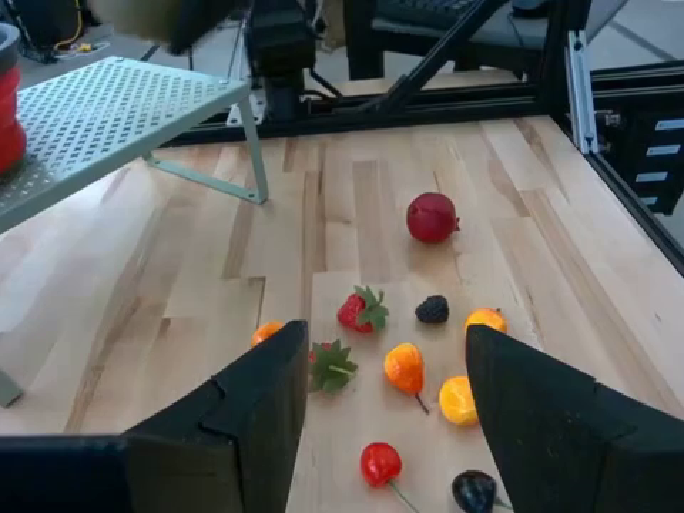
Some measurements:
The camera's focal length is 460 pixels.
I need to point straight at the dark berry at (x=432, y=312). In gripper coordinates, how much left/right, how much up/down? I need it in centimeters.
Right 5.7cm, down 10.7cm.
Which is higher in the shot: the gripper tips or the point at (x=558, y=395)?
The gripper tips.
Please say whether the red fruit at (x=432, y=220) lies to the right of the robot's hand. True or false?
True.
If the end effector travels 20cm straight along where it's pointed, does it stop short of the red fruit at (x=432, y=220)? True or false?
True.
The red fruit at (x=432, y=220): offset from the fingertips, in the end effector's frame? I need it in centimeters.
Right 6.8cm, down 5.4cm, forward 31.4cm.
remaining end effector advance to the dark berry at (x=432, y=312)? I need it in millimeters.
232mm.
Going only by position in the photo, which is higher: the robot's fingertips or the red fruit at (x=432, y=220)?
The red fruit at (x=432, y=220).
